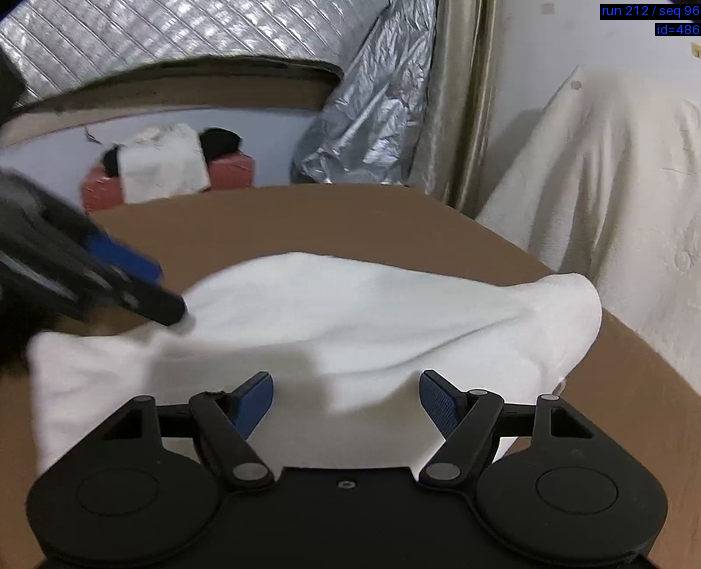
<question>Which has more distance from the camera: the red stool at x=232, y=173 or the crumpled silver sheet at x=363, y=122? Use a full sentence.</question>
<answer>Between the crumpled silver sheet at x=363, y=122 and the red stool at x=232, y=173, the greater distance from the camera belongs to the crumpled silver sheet.</answer>
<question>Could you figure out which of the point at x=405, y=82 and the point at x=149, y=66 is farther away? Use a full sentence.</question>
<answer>Of the point at x=405, y=82 and the point at x=149, y=66, the more distant from the viewpoint is the point at x=405, y=82.</answer>
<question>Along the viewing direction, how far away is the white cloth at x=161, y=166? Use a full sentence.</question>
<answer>In this image, the depth of the white cloth at x=161, y=166 is roughly 53.4 centimetres.</answer>
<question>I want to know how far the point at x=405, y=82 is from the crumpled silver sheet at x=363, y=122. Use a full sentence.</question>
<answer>Measured point to point, the point at x=405, y=82 and the crumpled silver sheet at x=363, y=122 are 20.7 centimetres apart.</answer>
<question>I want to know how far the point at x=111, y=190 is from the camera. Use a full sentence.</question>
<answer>From the viewpoint of this photo, the point at x=111, y=190 is 50.0 centimetres away.</answer>
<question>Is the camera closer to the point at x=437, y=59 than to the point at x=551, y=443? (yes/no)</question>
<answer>No.</answer>
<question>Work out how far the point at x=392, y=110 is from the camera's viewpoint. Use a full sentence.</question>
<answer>Measured from the camera, the point at x=392, y=110 is 92.7 centimetres away.</answer>
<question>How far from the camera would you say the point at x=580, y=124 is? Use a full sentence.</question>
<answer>In this image, the depth of the point at x=580, y=124 is roughly 53.2 centimetres.</answer>
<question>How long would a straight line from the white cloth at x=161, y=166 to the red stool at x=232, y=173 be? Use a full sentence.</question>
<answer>The straight-line distance between the white cloth at x=161, y=166 and the red stool at x=232, y=173 is 16.1 centimetres.</answer>
